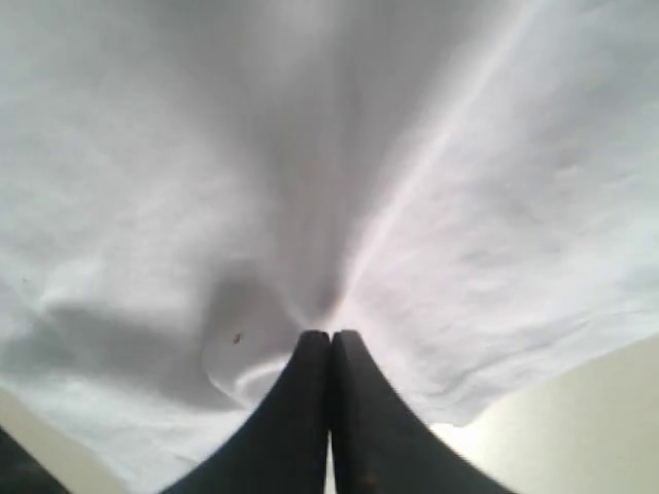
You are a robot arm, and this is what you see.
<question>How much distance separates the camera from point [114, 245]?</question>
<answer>12.7 centimetres</answer>
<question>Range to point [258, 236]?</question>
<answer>12.9 centimetres</answer>
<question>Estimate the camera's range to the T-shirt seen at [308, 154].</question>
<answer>11.6 centimetres</answer>
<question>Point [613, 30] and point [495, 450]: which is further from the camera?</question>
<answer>Point [495, 450]</answer>
